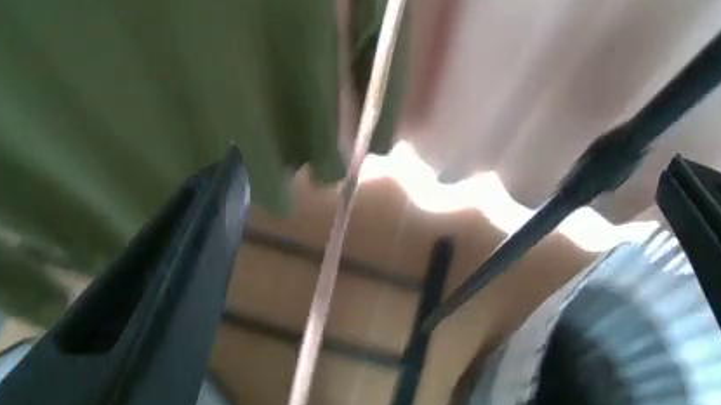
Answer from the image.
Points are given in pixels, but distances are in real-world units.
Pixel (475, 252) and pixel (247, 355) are 47.2 cm apart.
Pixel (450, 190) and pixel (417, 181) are 7.0 cm apart.
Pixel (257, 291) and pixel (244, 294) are 2.5 cm apart.
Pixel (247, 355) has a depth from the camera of 103.8 cm.
